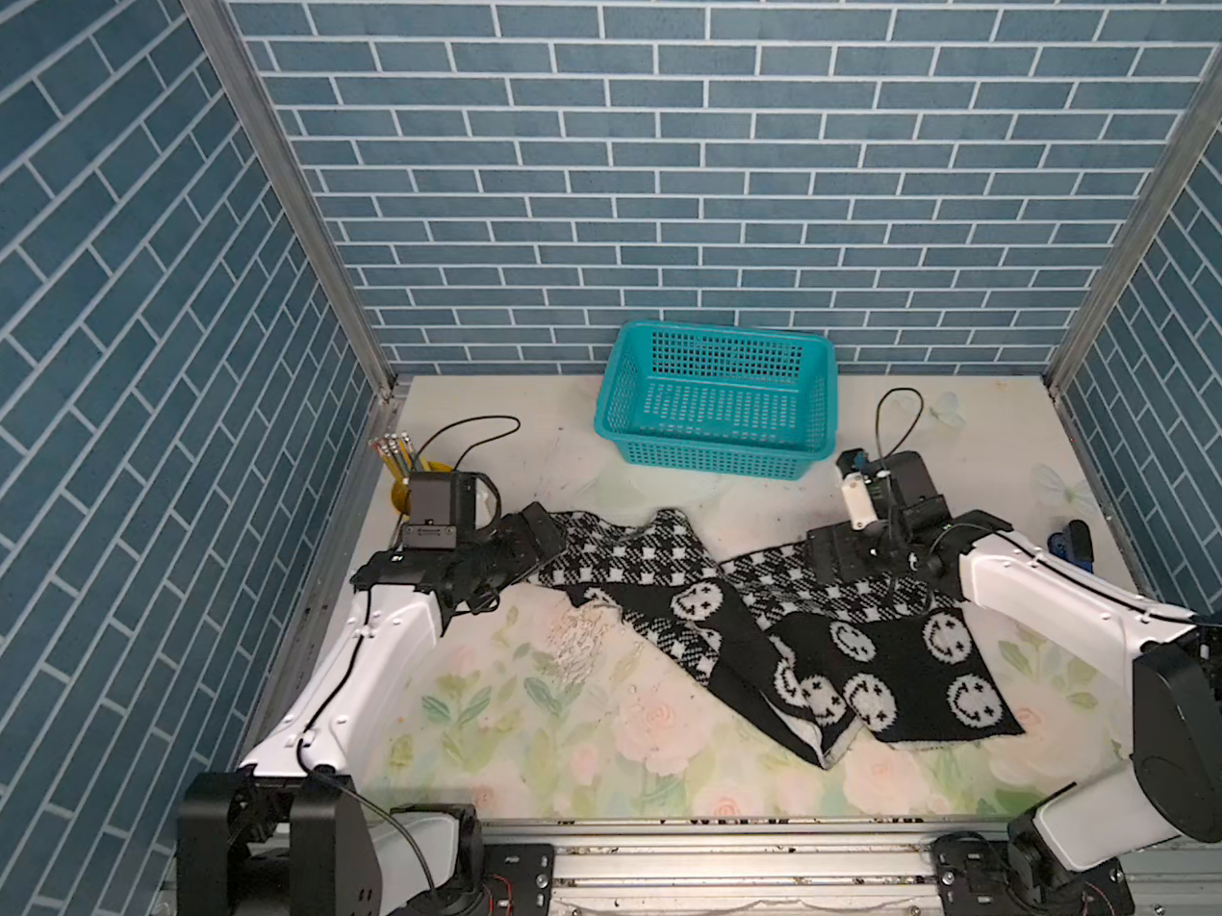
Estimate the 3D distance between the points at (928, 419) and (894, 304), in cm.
20.2
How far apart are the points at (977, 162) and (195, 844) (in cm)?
106.8
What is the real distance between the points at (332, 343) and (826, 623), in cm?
85.9
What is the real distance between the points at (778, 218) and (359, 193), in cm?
59.4
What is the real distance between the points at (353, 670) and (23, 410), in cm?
37.1
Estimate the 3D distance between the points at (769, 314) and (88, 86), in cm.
85.8
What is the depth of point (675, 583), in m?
0.921
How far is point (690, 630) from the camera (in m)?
0.903
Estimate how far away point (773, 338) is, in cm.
115.9
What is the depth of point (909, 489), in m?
0.706
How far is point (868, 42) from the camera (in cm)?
84.5
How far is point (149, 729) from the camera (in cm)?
73.0
